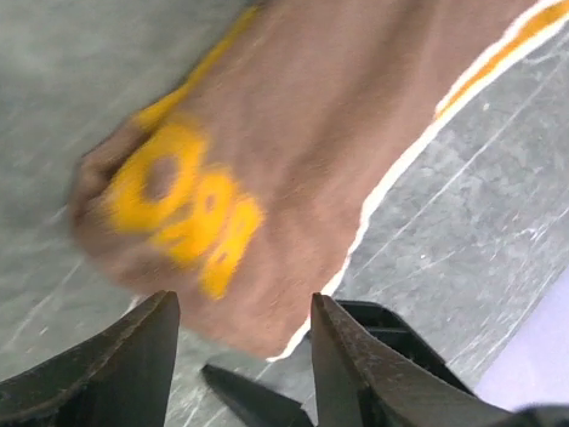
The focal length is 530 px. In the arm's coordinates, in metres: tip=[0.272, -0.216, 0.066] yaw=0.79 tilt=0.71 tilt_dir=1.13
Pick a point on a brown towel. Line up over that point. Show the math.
Brown towel: pixel (232, 187)
Going straight down, the gripper lands at: (168, 232)
Error right in the image ≈ 0.028 m
Error up in the image ≈ 0.006 m
Image right, in the arm's axes = (cos(yaw), sin(yaw)) = (cos(0.79), sin(0.79)) = (0.704, 0.710)
Image up, in the arm's axes = (-sin(yaw), cos(yaw)) = (-0.710, 0.704)
Move = error right · image right + error up · image up = 0.028 · (0.704, 0.710) + 0.006 · (-0.710, 0.704) = (0.015, 0.024) m
Target = tip + move = (0.272, -0.216) + (0.015, 0.024) = (0.287, -0.192) m
Distance to move = √(0.015² + 0.024²) = 0.028 m
Already lined up (within 0.02 m)? 0.028 ≥ 0.02, so no
